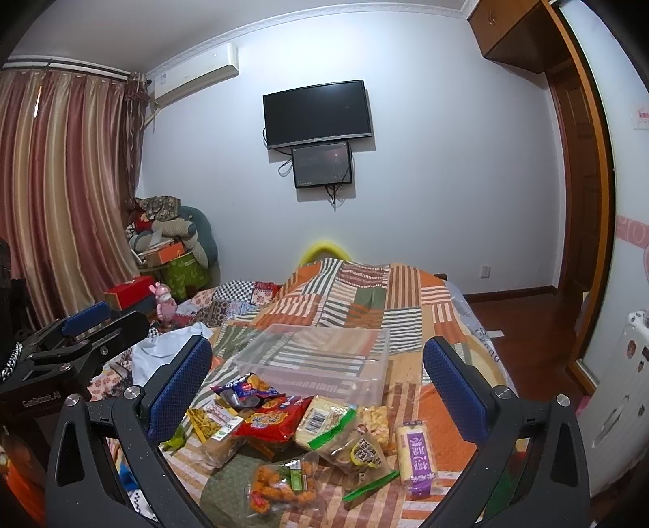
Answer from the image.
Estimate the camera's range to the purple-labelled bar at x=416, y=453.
Measured from the camera, the purple-labelled bar at x=416, y=453 is 224 millimeters away.
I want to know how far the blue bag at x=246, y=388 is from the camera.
The z-distance from the camera to the blue bag at x=246, y=388 is 343 millimeters.
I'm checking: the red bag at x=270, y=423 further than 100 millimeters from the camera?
yes
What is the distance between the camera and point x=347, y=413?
The camera is separated from point x=347, y=413 by 270 millimeters.
